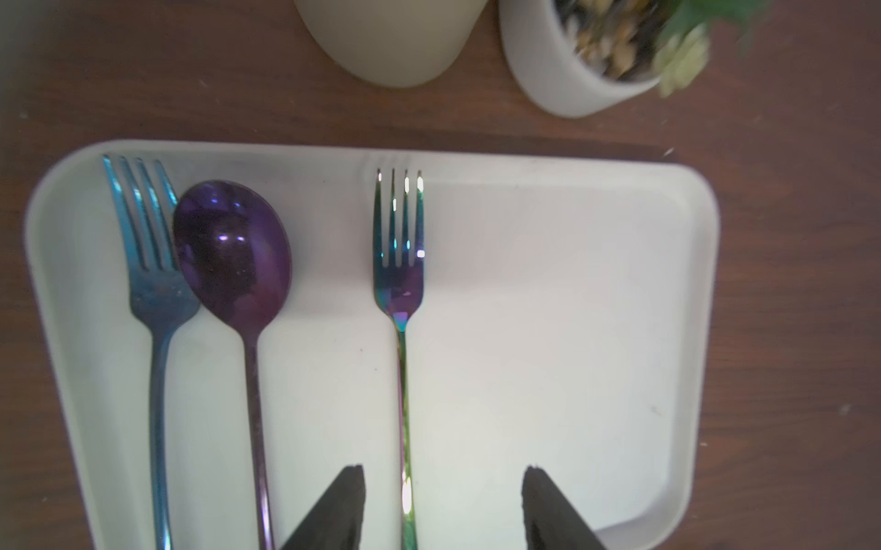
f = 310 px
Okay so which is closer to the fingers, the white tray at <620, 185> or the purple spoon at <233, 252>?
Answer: the purple spoon
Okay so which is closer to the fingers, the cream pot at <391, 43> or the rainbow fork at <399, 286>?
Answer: the rainbow fork
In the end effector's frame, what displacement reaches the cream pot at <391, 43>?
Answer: 1.7cm to the left, 11.3cm up, 7.2cm forward
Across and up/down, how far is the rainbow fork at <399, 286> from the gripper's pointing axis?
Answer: 2.0cm to the left, 2.3cm up
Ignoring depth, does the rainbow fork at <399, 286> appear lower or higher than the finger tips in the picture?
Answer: higher
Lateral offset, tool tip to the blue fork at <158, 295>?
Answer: 11.1cm to the left
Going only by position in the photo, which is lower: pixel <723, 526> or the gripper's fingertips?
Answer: pixel <723, 526>
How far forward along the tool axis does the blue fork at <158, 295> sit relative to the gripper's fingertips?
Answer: 4.5cm
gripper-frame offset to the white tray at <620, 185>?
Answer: 10.5cm to the right, 5.9cm up, 12.4cm forward
